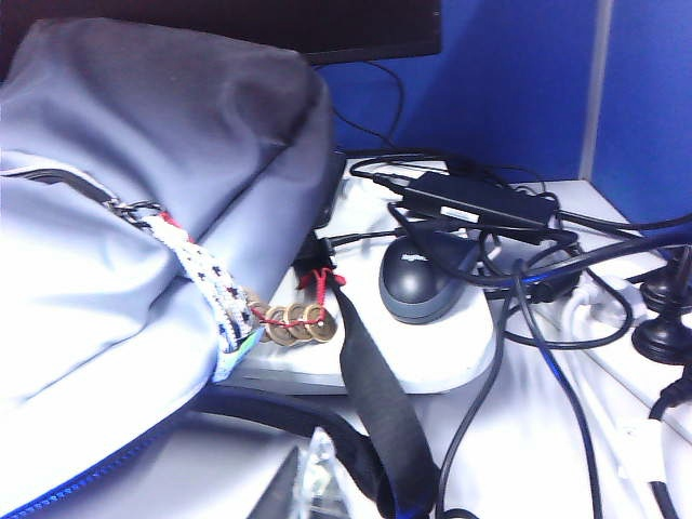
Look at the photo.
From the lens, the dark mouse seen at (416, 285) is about 33cm away.
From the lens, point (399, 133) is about 66cm away.
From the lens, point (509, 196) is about 41cm away.
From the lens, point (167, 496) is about 28cm away.
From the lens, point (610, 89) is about 57cm away.
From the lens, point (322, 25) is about 50cm away.
